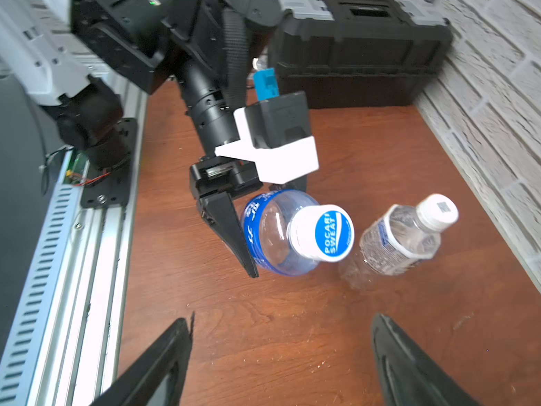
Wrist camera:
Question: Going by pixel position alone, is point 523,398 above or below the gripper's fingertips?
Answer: below

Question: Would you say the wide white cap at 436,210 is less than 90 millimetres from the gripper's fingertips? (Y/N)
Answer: N

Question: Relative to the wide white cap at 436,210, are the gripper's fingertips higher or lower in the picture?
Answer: lower

